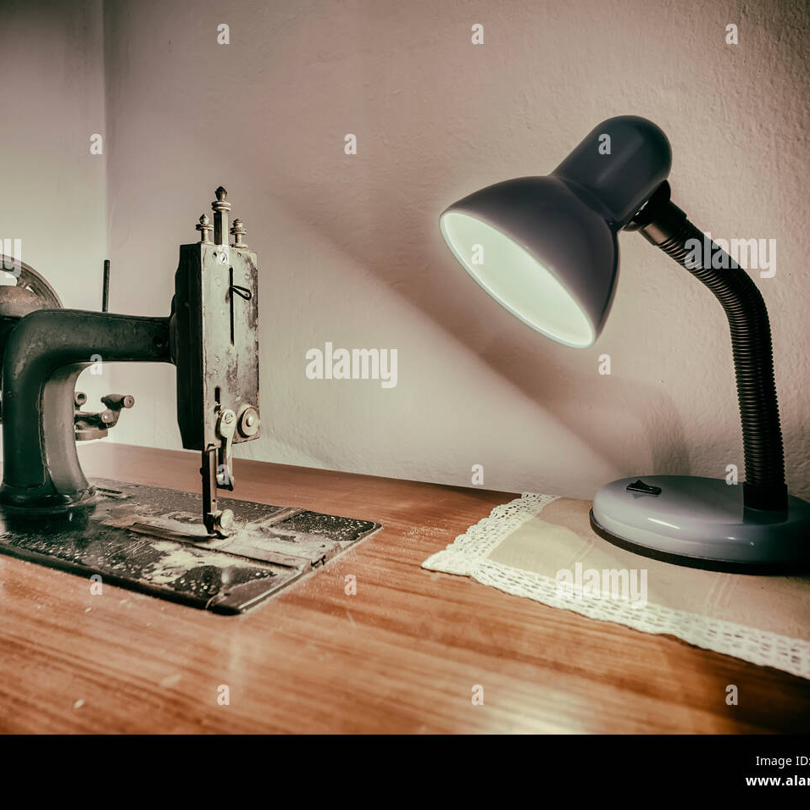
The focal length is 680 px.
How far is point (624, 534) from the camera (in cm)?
48.7
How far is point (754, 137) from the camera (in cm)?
54.8
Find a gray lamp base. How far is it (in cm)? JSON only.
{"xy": [708, 526], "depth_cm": 45.1}
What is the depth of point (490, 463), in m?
0.69
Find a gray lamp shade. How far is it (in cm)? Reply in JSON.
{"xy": [561, 230], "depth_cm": 37.9}
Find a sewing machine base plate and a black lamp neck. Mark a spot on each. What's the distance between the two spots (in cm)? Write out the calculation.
Sewing machine base plate: pixel (163, 541), depth ≈ 49.8 cm
Black lamp neck: pixel (741, 338), depth ≈ 46.6 cm
Offset across the image ≈ 43.4 cm
Depth offset = 49.8 - 46.6 = 3.2 cm
Distance = √(offset across the image² + depth offset²) = √(43.4² + 3.2²) = 43.5 cm
